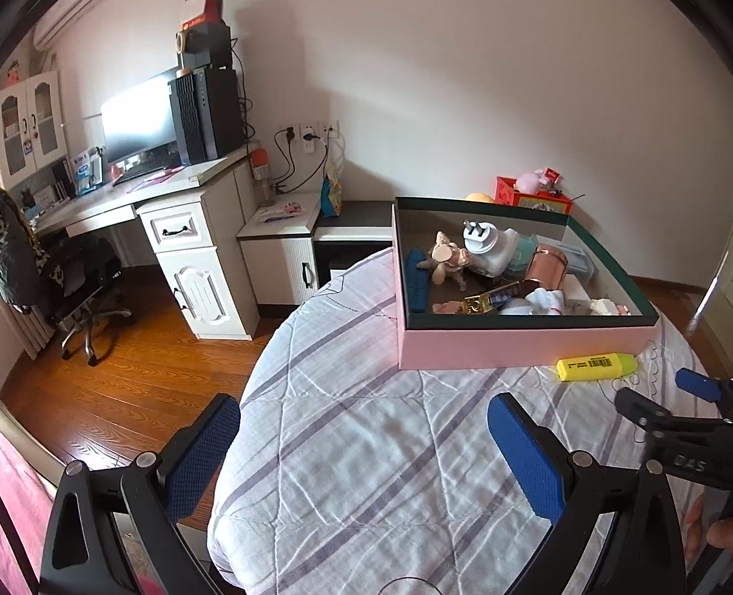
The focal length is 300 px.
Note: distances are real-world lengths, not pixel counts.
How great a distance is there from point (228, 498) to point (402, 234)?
36.5 cm

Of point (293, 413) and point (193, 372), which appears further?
point (193, 372)

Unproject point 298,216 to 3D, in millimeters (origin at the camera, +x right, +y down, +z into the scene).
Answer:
(-262, -317, 1114)

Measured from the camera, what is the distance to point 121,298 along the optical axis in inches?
55.92

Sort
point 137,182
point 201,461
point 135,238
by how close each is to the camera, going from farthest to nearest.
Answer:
point 135,238
point 137,182
point 201,461

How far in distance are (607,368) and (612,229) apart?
1.73m

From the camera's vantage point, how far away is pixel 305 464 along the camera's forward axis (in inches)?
6.80

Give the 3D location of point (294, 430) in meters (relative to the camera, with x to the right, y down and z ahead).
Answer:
(-0.051, 0.094, 0.193)

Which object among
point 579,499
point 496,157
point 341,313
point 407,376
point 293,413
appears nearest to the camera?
point 579,499

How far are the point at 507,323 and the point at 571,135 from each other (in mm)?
1478

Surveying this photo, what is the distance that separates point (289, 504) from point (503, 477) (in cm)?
14.2

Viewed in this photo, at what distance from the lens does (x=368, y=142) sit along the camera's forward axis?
118.8 centimetres

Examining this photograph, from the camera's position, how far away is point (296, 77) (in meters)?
0.99

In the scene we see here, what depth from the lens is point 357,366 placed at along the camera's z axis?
0.784 feet

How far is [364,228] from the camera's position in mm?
1129

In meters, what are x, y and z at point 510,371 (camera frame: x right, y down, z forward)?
(0.125, 0.063, 0.234)

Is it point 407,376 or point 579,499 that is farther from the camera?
point 407,376

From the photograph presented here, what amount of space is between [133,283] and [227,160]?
1341mm

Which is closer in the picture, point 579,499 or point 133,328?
point 579,499

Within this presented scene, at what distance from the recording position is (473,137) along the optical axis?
113.7 centimetres

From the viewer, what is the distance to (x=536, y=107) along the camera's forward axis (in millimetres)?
1004

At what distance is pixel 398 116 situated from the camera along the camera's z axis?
110.8 centimetres

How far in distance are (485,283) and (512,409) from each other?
24.1 centimetres
